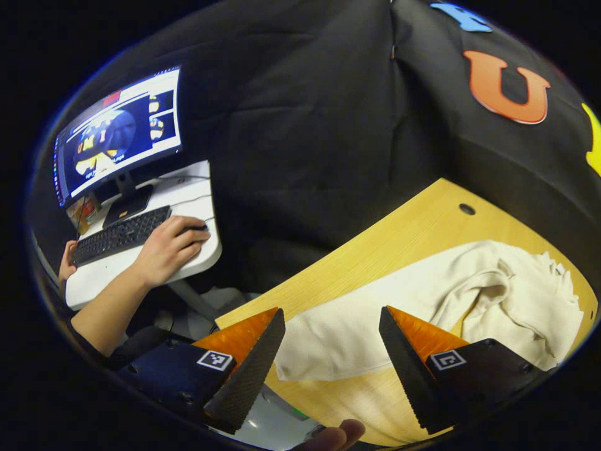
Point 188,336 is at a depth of 0.668m.
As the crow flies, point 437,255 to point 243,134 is 0.598m.
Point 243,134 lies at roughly 0.522m from the camera.
